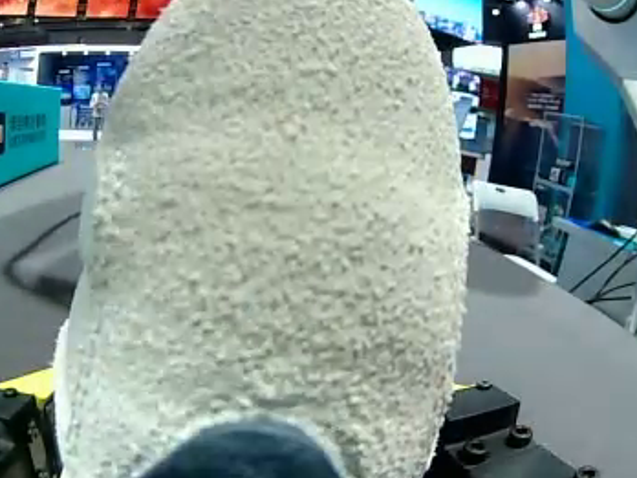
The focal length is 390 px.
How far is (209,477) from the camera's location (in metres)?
0.04

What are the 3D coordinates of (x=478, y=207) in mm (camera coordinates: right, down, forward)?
(780, -143, 1761)

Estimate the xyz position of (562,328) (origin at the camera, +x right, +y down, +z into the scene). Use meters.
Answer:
(0.188, 0.067, 0.246)

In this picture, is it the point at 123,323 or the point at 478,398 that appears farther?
the point at 478,398

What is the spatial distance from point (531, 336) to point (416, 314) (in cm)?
22.5

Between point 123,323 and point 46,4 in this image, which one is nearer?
point 123,323

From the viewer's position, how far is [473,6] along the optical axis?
146.81 inches

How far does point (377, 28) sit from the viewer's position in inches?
2.33

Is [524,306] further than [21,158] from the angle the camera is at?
No

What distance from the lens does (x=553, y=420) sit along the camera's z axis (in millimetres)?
146

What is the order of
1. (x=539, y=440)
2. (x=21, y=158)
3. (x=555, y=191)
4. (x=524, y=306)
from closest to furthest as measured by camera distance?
(x=539, y=440), (x=524, y=306), (x=21, y=158), (x=555, y=191)

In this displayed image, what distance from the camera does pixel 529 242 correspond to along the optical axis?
187.7 centimetres

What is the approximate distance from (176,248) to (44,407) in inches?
2.16

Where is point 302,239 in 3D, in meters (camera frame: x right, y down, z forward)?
(-0.002, 0.000, 0.052)

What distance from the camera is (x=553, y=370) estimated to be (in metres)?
0.19

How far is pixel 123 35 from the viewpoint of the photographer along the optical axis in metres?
4.11

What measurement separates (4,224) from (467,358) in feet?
1.21

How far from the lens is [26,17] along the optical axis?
3329 mm

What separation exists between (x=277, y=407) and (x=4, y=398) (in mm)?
58

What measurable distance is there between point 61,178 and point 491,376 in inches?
21.75

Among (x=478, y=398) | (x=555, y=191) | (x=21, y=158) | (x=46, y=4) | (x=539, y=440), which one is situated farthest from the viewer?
(x=46, y=4)

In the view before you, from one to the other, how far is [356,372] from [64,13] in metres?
5.57

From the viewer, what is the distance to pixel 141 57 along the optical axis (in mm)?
53
